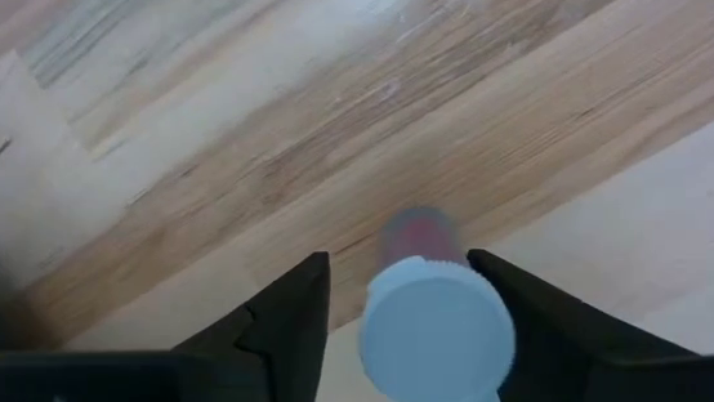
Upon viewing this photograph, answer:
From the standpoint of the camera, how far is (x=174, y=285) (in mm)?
140

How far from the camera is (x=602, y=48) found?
11.5cm

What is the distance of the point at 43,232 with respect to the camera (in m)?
0.140

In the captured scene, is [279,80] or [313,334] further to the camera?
[279,80]

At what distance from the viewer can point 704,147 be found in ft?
0.388

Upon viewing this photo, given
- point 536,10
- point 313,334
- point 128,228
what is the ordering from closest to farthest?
point 313,334 < point 536,10 < point 128,228

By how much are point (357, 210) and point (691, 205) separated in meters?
0.099

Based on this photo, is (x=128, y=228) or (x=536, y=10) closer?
(x=536, y=10)

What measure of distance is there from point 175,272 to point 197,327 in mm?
21

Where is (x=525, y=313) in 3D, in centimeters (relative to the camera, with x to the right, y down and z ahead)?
(3.0, 2.0, 7.5)

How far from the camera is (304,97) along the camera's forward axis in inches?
4.91

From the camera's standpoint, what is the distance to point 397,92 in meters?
0.122

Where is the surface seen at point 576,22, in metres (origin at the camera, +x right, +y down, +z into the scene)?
(0.061, -0.050, 0.115)

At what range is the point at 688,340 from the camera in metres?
0.129

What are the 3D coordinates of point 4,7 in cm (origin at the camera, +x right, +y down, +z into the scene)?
(-10.8, -5.9, 12.7)

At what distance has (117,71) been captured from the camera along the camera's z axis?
128 mm

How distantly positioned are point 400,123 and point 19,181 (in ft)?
0.414

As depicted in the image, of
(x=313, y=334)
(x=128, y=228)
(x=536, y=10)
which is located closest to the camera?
(x=313, y=334)

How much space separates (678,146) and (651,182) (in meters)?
0.012

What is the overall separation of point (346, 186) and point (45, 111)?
9.9 cm

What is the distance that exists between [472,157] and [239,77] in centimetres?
7.4

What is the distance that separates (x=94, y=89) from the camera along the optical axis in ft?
0.425
